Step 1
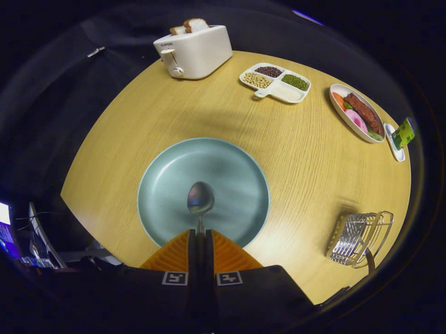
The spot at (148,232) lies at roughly 199 millimetres from the camera.
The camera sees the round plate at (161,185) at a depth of 246 millimetres.
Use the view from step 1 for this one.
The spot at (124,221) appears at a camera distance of 238 millimetres.
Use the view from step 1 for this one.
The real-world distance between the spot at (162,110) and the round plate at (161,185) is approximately 209 millimetres.
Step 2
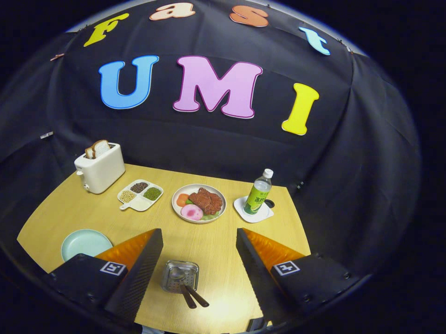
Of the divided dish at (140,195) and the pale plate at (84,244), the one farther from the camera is the divided dish.
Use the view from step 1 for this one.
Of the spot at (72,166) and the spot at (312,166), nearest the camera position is the spot at (312,166).
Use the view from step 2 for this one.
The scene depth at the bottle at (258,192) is 459 millimetres.
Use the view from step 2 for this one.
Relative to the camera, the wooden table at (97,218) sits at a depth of 380 millimetres.
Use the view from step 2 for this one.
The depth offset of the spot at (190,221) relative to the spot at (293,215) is -94 millimetres.
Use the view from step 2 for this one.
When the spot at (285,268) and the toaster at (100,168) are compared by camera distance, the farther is the toaster at (100,168).
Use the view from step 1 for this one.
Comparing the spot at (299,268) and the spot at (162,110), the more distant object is the spot at (162,110).
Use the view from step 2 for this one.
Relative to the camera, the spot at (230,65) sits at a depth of 462 millimetres.
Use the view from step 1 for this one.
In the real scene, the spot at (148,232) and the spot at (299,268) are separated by 267 millimetres, point to point.
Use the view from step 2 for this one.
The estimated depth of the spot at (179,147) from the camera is 684 millimetres.
